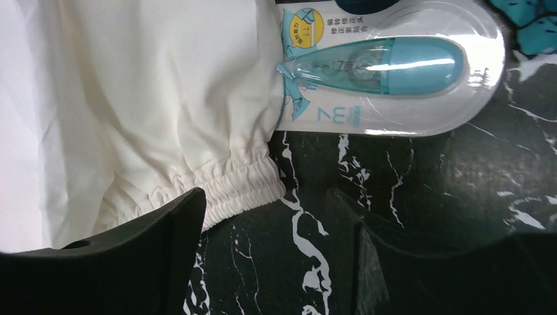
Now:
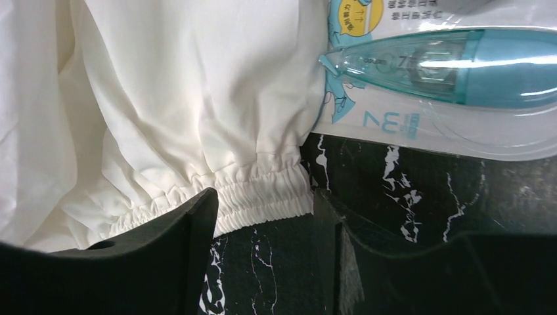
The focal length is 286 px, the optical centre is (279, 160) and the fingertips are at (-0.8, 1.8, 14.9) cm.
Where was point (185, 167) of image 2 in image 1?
[167, 169]
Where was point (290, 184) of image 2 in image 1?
[261, 174]
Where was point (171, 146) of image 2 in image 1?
[153, 150]
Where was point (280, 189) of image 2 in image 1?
[253, 179]
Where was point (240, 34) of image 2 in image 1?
[210, 49]
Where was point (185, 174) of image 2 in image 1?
[167, 175]
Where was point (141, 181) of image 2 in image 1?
[126, 187]
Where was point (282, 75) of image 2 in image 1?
[247, 81]
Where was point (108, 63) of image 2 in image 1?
[96, 80]
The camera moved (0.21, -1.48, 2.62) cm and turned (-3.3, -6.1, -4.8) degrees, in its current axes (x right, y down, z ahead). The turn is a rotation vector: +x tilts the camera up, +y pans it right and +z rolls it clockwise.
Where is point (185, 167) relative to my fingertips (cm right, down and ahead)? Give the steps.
In image 1: (167, 169)
Lens distortion: small
With the camera's turn undone = (167, 169) rotated by (3.3, 6.1, 4.8) degrees = (201, 145)
Parallax in y = 145 - 167 = -22 px
Pixels from centre = 145 - 160 = -15 px
Depth = (focal length × move down - pixels from centre × move ahead) / parallax = (286 × (-1.48) - (-15) × 2.62) / (-22) = (-423.28 - (-39.3)) / (-22) = -383.98 / (-22) = 17.5 cm
Right of the camera = (x - centre x) × depth / focal length = (185 - 279) × 17.5 / 286 = -5.8 cm
Down from the camera = (y - centre y) × depth / focal length = (167 - 160) × 17.5 / 286 = 0.4 cm
Offset = (right, down, depth) - fingertips = (-5.8, 0.4, 17.5) - (-0.8, 1.8, 14.9) = (-5.0, -1.4, 2.6) cm
Would the fingertips close on that exact spot? no
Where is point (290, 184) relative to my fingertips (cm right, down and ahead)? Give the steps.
In image 1: (261, 174)
Lens distortion: small
With the camera's turn undone = (261, 174) rotated by (3.3, 6.1, 4.8) degrees = (291, 157)
Parallax in y = 157 - 184 = -27 px
Pixels from centre = 157 - 160 = -3 px
Depth = (focal length × move down - pixels from centre × move ahead) / parallax = (286 × (-1.48) - (-3) × 2.62) / (-27) = (-423.28 - (-7.86)) / (-27) = -415.42 / (-27) = 15.4 cm
Right of the camera = (x - centre x) × depth / focal length = (290 - 279) × 15.4 / 286 = 0.6 cm
Down from the camera = (y - centre y) × depth / focal length = (184 - 160) × 15.4 / 286 = 1.3 cm
Offset = (right, down, depth) - fingertips = (0.6, 1.3, 15.4) - (-0.8, 1.8, 14.9) = (1.4, -0.5, 0.5) cm
Would the fingertips close on that exact spot? maybe
